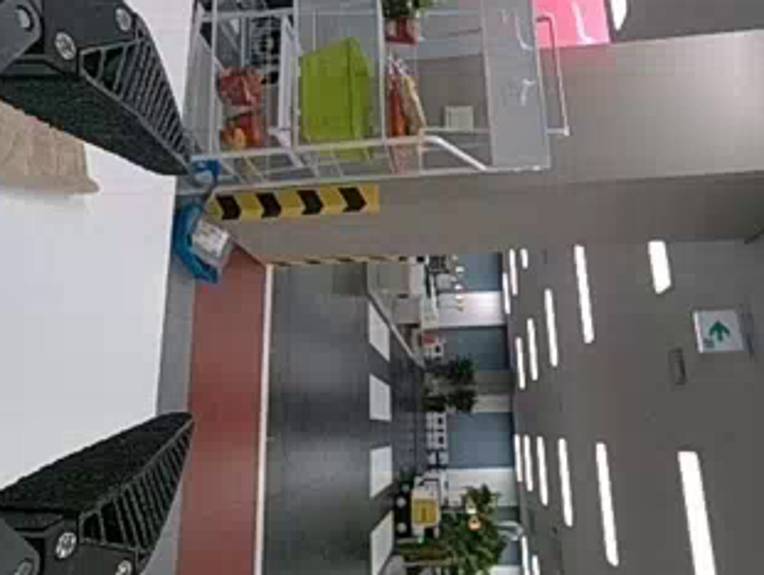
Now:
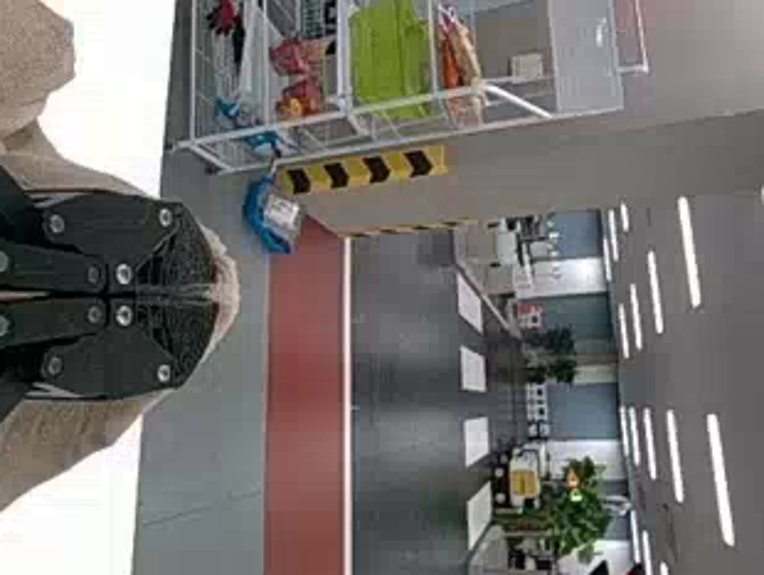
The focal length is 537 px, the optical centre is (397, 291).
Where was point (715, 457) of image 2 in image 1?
[602, 484]
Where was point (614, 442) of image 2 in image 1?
[508, 470]
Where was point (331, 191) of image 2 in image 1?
[261, 220]
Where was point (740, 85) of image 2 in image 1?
[642, 154]
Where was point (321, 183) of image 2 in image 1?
[252, 212]
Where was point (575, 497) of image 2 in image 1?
[473, 524]
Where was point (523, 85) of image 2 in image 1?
[455, 134]
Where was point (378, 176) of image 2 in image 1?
[311, 209]
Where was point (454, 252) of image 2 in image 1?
[367, 283]
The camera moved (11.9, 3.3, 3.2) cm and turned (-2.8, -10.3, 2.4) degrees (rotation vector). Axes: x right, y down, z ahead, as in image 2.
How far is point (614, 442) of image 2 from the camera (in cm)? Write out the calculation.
In image 1: (508, 470)
Lens distortion: small
Without the rotation = (508, 470) rotated by (2.8, 10.3, -2.4) degrees = (619, 443)
Shift in x = 619 - 614 = 5 px, too small to triangulate
Depth by eye ≈ 1310.7 cm
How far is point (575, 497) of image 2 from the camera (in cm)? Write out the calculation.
In image 1: (473, 524)
Lens distortion: small
Without the rotation = (473, 524) rotated by (2.8, 10.3, -2.4) degrees = (582, 497)
Shift in x = 582 - 575 = 7 px, too small to triangulate
Depth by eye ≈ 840.7 cm
